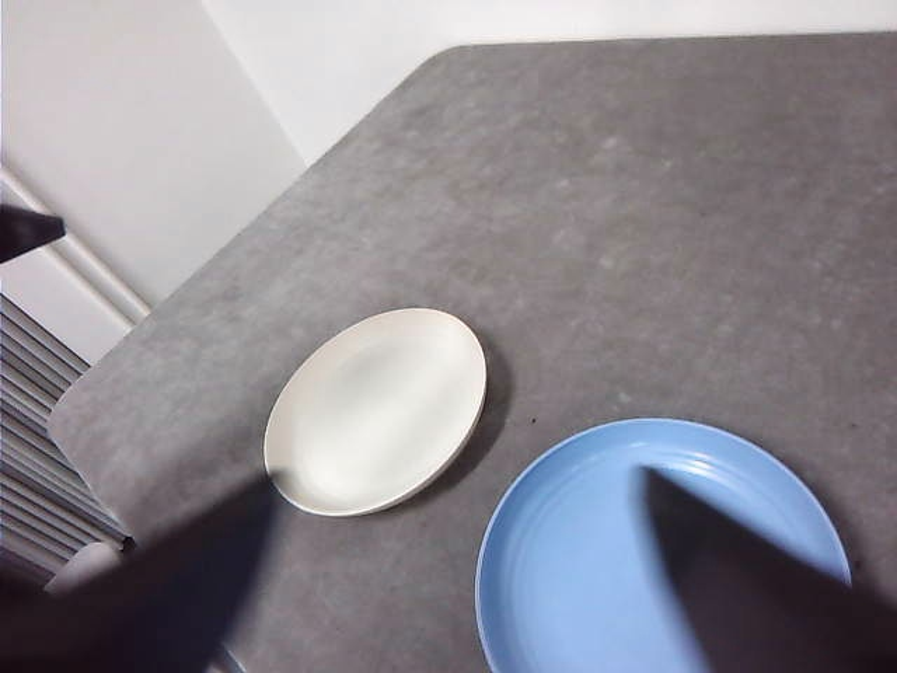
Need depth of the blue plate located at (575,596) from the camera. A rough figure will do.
Looks like 37 cm.
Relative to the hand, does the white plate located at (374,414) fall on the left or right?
From what I can see, left.
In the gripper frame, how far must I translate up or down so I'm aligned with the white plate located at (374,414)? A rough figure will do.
The gripper should go 19 cm down.
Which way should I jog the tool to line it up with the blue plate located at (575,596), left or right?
Right!
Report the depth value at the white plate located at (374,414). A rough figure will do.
It's roughly 54 cm from the lens.
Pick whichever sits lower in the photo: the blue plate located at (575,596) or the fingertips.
The blue plate located at (575,596) is lower in the photo.
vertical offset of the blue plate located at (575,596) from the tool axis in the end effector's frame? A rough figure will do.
Just 21 cm down.
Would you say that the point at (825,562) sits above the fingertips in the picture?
No.
